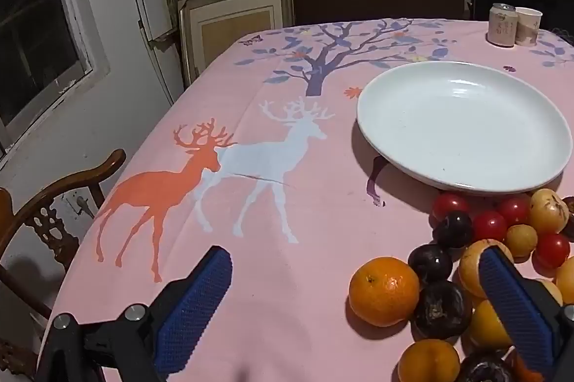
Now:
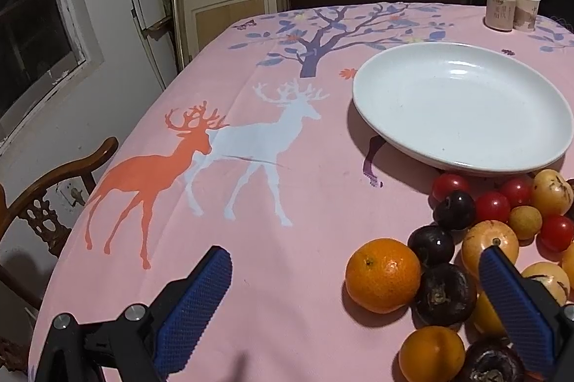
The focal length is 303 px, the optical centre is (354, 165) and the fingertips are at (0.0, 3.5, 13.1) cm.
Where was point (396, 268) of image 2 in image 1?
[396, 285]
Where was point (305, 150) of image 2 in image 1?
[311, 169]
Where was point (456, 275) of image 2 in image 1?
[452, 292]
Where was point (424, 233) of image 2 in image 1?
[424, 251]
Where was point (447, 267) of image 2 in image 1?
[445, 284]
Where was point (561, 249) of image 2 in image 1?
[556, 266]
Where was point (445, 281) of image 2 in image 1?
[443, 297]
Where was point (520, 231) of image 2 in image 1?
[515, 249]
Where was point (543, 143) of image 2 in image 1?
[541, 162]
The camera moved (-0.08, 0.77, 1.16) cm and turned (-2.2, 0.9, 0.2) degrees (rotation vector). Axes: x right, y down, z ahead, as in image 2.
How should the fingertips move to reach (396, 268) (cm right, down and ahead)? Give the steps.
In image 1: (396, 285)
Lens distortion: small
With the camera's turn undone = (396, 285) rotated by (2.2, -0.9, -0.2) degrees = (391, 271)
Parallax in x = 391 - 396 = -5 px, too small to triangulate
Estimated depth ≈ 16.5 cm
Right of the camera ≈ 2.4 cm
Down from the camera ≈ 5.9 cm
Offset = (right, down, depth) - fingertips = (2.4, 5.9, 16.5) - (0.0, 3.5, 13.1) = (2.4, 2.4, 3.4) cm
Would closing now pinch that exact spot? no
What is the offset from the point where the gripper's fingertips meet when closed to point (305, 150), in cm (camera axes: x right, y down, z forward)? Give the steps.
In image 1: (311, 169)
Lens distortion: small
With the camera's turn undone = (311, 169) rotated by (2.2, -0.9, -0.2) degrees = (306, 158)
Parallax in y = 158 - 150 = 8 px, too small to triangulate
Estimated depth ≈ 30.4 cm
Right of the camera = (x - centre x) * depth / focal length = (305 - 354) * 30.4 / 303 = -4.9 cm
Down from the camera = (y - centre y) * depth / focal length = (150 - 165) * 30.4 / 303 = -1.5 cm
Offset = (right, down, depth) - fingertips = (-4.9, -1.5, 30.4) - (0.0, 3.5, 13.1) = (-4.9, -5.0, 17.3) cm
Would closing now pinch that exact spot? no
